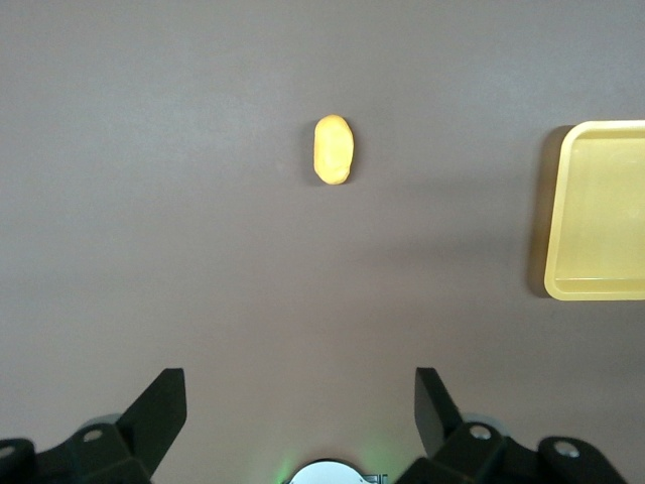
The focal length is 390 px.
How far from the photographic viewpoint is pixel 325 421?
0.677 meters

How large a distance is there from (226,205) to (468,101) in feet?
1.257

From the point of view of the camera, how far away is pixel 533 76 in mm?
537

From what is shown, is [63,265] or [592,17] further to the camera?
[63,265]

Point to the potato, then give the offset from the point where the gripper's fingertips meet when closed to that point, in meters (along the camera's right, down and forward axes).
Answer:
[334,150], offset (0.022, -0.188, 0.350)

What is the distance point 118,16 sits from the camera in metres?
0.540

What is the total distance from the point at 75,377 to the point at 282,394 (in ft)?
1.203

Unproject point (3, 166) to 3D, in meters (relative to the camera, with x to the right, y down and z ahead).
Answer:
(-0.496, -0.122, 0.596)

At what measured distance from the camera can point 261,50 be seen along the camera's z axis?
54.4 centimetres

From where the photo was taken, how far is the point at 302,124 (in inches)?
22.26

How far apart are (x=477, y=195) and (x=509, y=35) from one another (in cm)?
21.8

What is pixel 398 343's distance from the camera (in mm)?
637

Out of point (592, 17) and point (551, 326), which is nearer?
point (592, 17)

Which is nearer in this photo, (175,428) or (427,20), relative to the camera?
(175,428)

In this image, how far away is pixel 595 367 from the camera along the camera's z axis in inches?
24.91

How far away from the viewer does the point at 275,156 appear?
577 mm

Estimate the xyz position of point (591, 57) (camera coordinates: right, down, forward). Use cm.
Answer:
(36.2, -25.7, 52.8)

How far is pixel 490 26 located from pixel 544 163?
205mm
